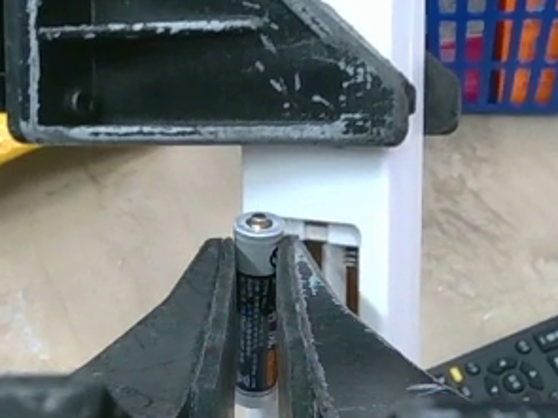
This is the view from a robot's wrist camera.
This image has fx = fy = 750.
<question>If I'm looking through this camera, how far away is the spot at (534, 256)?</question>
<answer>42.9 centimeters</answer>
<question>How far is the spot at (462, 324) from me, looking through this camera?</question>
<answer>41.5 centimeters</answer>
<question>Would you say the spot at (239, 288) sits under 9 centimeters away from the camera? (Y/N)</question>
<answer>N</answer>
